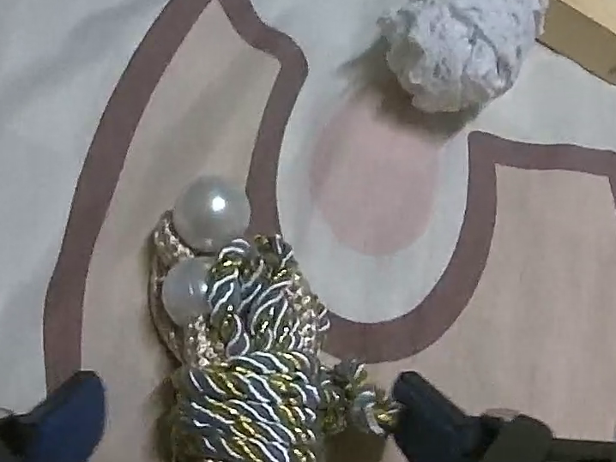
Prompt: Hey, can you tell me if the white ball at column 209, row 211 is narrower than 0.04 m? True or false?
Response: true

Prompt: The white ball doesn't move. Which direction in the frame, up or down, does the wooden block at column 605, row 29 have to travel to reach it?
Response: down

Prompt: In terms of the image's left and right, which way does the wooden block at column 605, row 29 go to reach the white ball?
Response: left

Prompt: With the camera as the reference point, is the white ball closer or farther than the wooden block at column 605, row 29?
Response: closer

